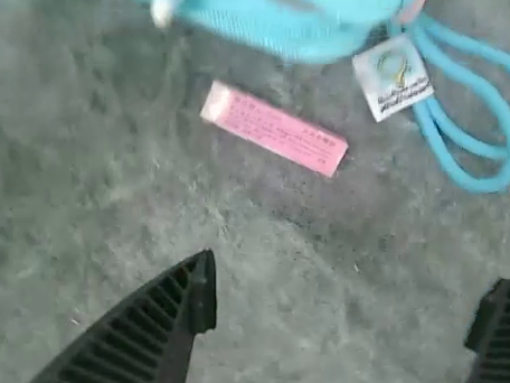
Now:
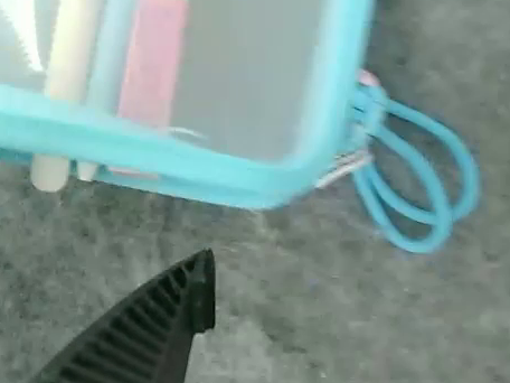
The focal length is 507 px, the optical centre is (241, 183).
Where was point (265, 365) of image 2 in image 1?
[285, 276]
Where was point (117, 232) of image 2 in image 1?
[131, 103]
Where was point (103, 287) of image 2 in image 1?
[108, 167]
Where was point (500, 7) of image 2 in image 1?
out of view
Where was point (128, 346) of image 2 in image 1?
on the gripper
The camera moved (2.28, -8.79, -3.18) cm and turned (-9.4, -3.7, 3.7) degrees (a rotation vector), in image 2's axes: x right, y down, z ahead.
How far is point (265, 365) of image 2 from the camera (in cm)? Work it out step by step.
In image 1: (285, 276)
Lens distortion: small
With the camera's turn undone = (285, 276) rotated by (9.4, 3.7, -3.7) degrees = (321, 188)
Shift in y = 188 - 365 = -177 px
Pixels from centre = 188 - 183 = 5 px
Depth = (focal length * move down - pixels from centre * move ahead) / shift = (507 * (-8.79) - 5 * (-3.18)) / (-177) = (-4456.53 - (-15.9)) / (-177) = -4440.63 / (-177) = 25.1 cm
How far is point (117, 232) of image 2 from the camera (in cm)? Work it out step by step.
In image 1: (131, 103)
Lens distortion: small
With the camera's turn undone = (131, 103) rotated by (9.4, 3.7, -3.7) degrees = (154, 23)
Shift in y = 23 - 232 = -209 px
Pixels from centre = 23 - 183 = -160 px
Depth = (focal length * move down - pixels from centre * move ahead) / shift = (507 * (-8.79) - (-160) * (-3.18)) / (-209) = (-4456.53 - 508.8) / (-209) = -4965.33 / (-209) = 23.8 cm
